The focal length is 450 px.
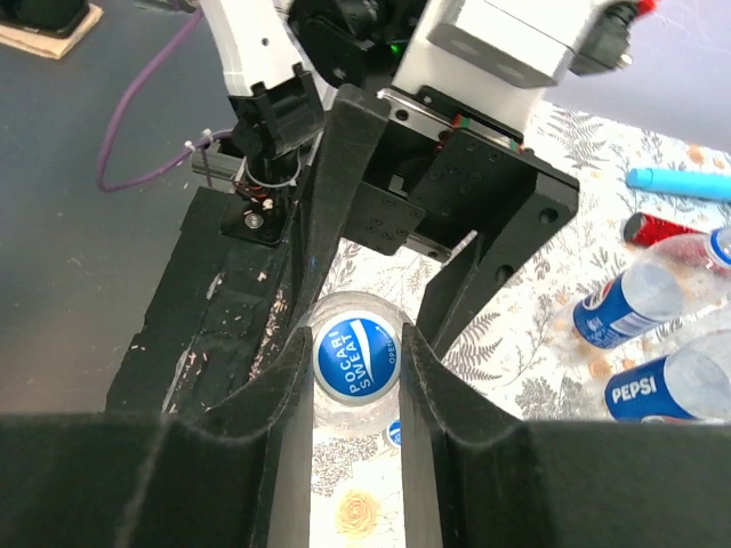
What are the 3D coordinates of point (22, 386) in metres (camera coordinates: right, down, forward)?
(-0.318, 0.099, 0.410)

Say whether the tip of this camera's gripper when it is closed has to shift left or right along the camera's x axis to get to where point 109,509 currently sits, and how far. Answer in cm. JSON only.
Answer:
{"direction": "left", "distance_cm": 1.7}

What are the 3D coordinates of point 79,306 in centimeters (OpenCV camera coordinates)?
(-28.9, 2.8, 44.9)

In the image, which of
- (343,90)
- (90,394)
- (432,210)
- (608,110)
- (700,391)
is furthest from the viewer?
(608,110)

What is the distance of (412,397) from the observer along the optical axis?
104 millimetres

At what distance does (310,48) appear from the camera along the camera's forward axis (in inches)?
11.23

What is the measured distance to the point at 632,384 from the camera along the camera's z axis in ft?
1.259

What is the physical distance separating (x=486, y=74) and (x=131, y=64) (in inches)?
23.66

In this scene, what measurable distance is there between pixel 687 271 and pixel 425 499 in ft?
1.115

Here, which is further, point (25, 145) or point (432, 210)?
point (25, 145)

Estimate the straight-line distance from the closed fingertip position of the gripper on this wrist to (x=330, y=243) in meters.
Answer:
0.057

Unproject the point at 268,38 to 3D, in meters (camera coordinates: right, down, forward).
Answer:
(-0.086, -0.213, 0.394)

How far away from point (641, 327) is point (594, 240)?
8.75 inches

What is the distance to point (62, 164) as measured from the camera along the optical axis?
20.37 inches

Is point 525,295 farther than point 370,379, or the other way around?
point 525,295

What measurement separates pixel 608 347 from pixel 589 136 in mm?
376

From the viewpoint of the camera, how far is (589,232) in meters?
0.585

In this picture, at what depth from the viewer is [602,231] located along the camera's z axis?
0.589 metres

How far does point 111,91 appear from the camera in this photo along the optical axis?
575mm

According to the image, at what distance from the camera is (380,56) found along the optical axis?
0.262 m

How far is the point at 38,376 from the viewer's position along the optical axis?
41.6 centimetres

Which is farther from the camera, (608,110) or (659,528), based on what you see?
(608,110)

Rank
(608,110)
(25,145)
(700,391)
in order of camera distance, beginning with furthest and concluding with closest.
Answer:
(608,110), (25,145), (700,391)

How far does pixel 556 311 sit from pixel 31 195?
612mm

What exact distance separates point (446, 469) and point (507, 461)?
21mm

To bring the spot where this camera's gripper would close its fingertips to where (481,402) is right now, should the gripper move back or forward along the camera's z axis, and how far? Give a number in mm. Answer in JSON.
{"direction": "back", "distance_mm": 64}

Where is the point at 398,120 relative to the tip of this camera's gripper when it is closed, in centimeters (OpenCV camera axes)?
(1.5, -8.5, 3.7)
